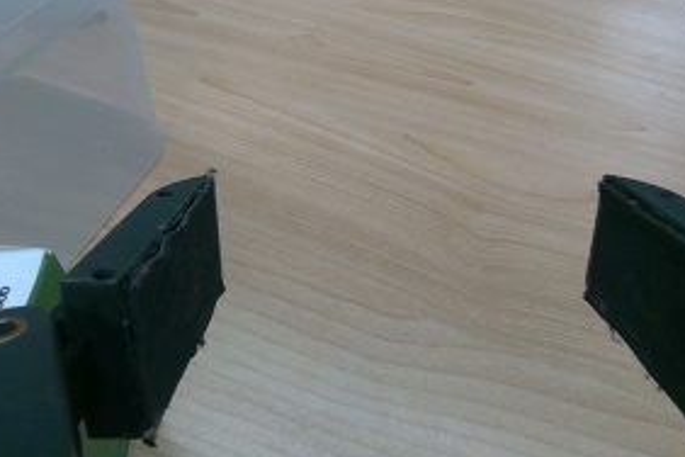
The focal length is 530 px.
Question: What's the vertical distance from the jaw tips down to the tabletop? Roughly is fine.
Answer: approximately 0.10m

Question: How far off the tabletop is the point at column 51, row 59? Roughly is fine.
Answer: approximately 0.08m

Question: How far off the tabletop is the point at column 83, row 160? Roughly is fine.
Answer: approximately 0.04m

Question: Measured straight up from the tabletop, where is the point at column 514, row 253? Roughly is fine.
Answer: approximately 0.00m

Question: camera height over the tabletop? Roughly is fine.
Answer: approximately 0.19m

